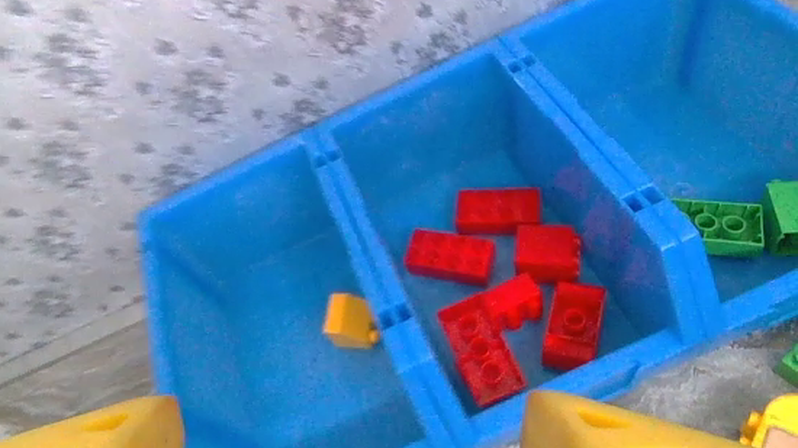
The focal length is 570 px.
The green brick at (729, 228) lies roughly 39.4 cm from the fingertips.
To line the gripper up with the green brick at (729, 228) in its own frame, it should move 26.1 cm to the right and 10.5 cm down.
